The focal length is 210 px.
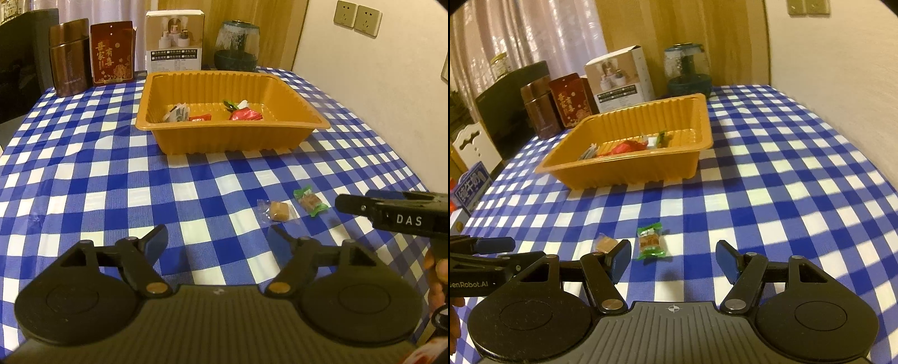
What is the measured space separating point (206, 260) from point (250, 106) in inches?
13.18

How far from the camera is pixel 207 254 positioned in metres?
0.19

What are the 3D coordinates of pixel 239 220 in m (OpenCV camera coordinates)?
(0.023, 0.048, 0.226)

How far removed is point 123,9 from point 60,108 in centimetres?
107.7

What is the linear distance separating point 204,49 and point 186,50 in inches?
6.74

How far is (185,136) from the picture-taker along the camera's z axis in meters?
0.26

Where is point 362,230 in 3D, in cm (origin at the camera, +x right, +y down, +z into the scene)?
(19.5, 7.1, 22.6)

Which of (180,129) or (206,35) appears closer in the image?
(180,129)

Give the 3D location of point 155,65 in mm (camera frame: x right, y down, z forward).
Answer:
(-151, -268, 433)

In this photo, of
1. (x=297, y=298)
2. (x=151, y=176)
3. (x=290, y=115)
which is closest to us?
(x=297, y=298)

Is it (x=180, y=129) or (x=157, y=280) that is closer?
(x=157, y=280)

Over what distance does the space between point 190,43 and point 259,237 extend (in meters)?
0.44

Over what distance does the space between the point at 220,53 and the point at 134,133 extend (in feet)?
1.19

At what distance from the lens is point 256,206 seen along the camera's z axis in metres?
0.24

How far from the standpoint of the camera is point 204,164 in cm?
28.4

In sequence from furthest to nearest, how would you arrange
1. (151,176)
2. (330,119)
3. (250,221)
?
(330,119), (151,176), (250,221)

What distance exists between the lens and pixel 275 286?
60mm

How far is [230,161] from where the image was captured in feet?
0.96

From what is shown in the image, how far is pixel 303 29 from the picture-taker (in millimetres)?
589

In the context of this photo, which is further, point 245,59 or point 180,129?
point 245,59

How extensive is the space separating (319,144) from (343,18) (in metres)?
0.47

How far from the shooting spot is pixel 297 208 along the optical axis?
0.803ft

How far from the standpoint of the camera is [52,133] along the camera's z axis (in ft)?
0.96
